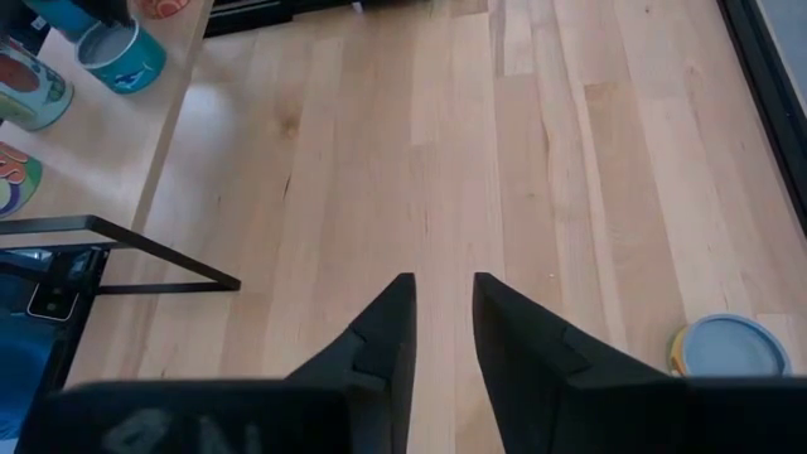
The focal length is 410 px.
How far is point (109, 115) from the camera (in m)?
0.369
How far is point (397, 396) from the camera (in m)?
0.066
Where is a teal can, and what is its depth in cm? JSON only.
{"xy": [119, 52], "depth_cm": 35.2}
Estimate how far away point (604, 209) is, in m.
0.380
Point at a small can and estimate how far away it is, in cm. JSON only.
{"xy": [34, 90], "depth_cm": 35.9}
